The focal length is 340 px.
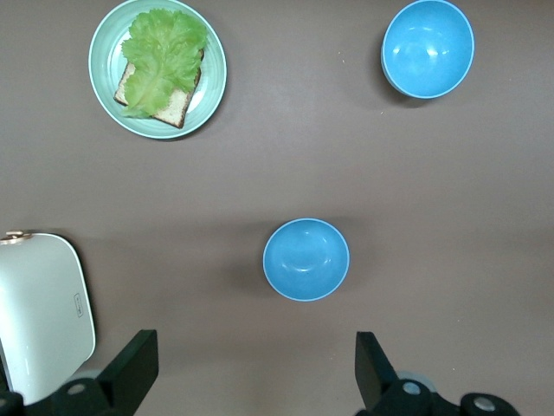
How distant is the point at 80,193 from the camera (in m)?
0.54

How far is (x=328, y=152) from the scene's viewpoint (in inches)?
21.22

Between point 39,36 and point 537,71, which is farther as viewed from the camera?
point 537,71

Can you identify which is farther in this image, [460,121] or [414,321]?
[414,321]

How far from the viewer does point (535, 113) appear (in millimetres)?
540

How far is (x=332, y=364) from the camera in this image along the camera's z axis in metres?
0.60

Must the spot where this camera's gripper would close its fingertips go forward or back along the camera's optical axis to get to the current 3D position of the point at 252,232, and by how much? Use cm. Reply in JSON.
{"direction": "forward", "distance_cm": 39.3}

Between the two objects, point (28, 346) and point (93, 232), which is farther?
point (93, 232)

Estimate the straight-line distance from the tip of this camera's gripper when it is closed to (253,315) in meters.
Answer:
0.44

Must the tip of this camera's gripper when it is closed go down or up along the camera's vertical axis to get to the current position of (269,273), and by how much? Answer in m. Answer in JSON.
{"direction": "down", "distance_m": 0.035}

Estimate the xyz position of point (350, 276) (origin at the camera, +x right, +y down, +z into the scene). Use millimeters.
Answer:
(121, 112, 577)

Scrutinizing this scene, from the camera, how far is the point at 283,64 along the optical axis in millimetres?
513

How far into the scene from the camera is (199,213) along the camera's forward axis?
54.8cm

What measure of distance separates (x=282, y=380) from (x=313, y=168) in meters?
0.38

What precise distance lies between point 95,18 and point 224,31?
0.19 metres

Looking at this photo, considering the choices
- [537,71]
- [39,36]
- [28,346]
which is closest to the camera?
[28,346]

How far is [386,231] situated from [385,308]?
5.50 inches

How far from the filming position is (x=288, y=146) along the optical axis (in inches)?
21.06

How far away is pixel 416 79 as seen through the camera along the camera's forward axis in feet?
1.70

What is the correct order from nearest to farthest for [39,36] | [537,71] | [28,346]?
[28,346]
[39,36]
[537,71]

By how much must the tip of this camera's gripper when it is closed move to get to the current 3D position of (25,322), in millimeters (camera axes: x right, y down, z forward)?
(-311, 78, 256)

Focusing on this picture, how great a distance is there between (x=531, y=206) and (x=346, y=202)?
320 mm

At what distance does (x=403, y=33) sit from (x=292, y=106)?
0.652ft

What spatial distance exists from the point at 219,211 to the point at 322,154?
19.1 cm

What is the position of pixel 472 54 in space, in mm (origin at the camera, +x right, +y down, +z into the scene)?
(278, -227, 479)

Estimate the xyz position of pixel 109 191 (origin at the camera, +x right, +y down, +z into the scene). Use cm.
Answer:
(-27.3, -3.3, 53.6)

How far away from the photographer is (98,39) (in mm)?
481
